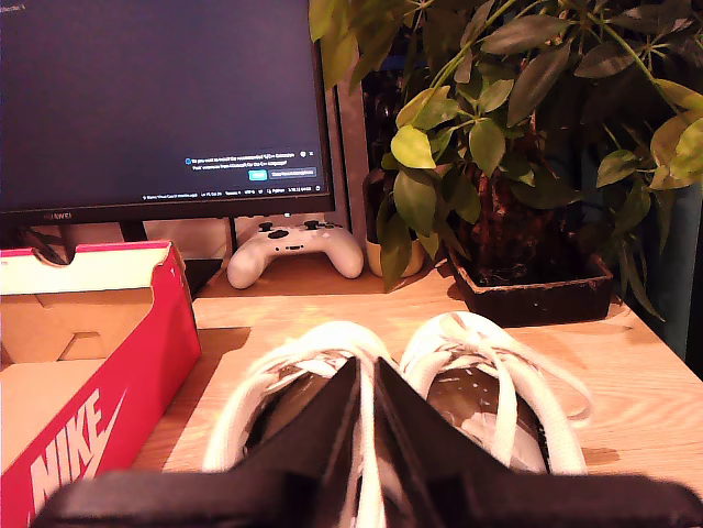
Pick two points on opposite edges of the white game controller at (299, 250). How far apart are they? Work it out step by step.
Physical span ≈ 14.5 cm
Edge pixels: (232, 257), (357, 245)
Apparent span = √((357 − 232)² + (257 − 245)²) = 126 px
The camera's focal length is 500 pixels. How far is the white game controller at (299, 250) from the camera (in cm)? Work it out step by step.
Distance = focal length × physical span / apparent span = 500 × 14.5 / 126 = 57.5 cm
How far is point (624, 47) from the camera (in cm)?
33.9
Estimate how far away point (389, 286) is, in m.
0.534
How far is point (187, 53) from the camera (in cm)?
42.4
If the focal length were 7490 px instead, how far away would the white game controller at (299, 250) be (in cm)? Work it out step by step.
Distance = focal length × physical span / apparent span = 7490 × 14.5 / 126 = 861.9 cm
